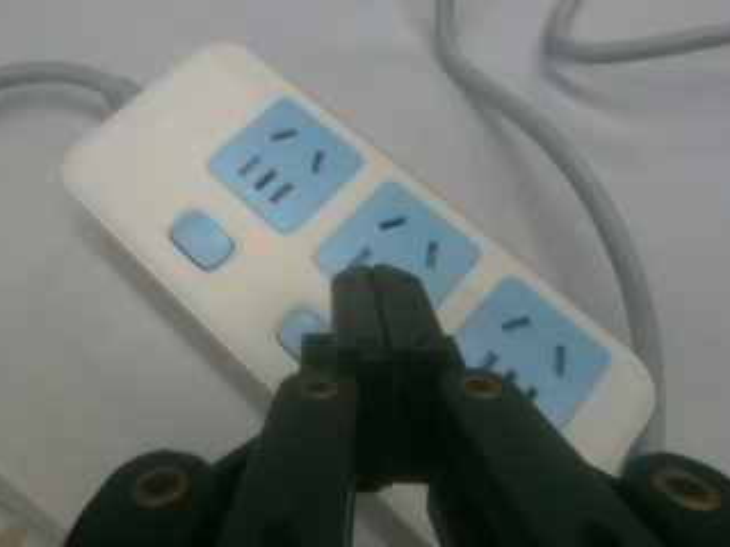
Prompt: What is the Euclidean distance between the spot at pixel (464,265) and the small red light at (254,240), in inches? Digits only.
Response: 2.3

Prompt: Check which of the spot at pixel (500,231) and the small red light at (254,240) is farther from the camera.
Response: spot at pixel (500,231)

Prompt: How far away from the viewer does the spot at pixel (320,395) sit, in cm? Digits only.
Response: 6.9

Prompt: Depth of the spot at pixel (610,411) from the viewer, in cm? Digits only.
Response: 12.7

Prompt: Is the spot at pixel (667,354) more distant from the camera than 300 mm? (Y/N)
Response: N

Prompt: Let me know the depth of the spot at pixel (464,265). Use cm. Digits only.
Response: 13.6

